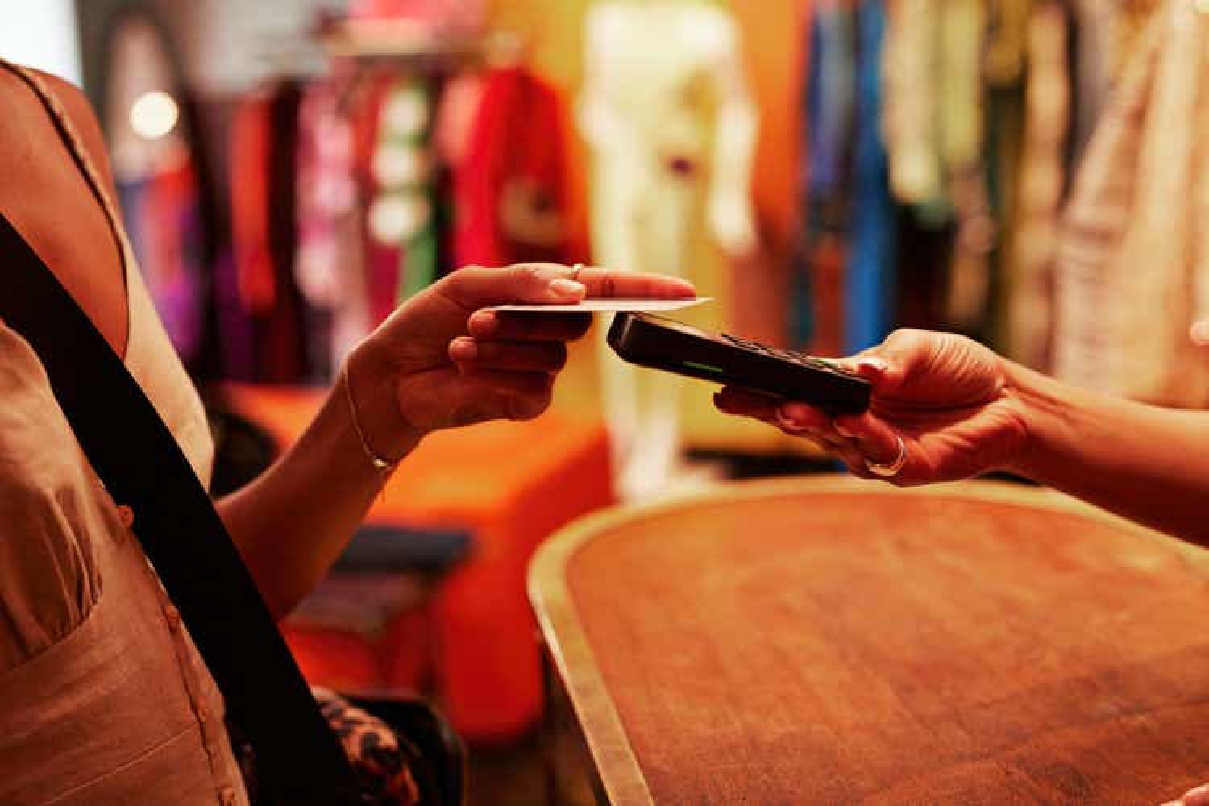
Question: closer to camera: the white credit card or the gold bracelet?
Answer: The white credit card

Question: How long is the white credit card please (cm)?
Answer: ~8.4 cm

